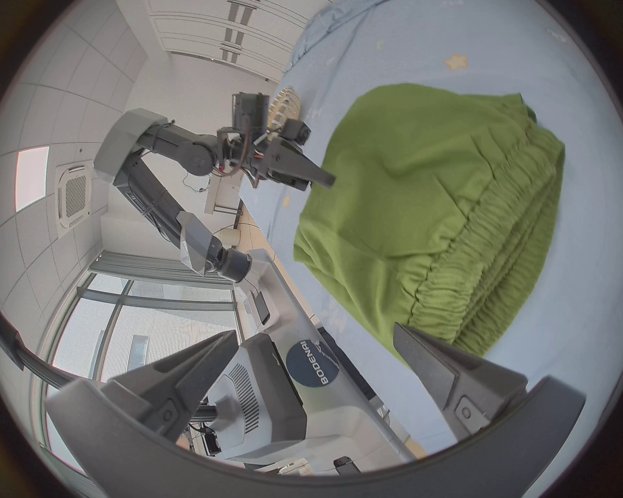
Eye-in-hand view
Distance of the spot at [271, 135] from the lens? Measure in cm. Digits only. 21.9
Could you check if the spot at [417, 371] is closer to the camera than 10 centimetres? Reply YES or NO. YES
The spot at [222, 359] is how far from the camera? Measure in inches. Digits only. 2.8
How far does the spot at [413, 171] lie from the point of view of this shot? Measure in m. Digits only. 0.141
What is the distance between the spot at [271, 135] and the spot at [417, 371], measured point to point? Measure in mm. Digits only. 299
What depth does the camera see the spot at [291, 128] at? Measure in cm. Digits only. 20.4
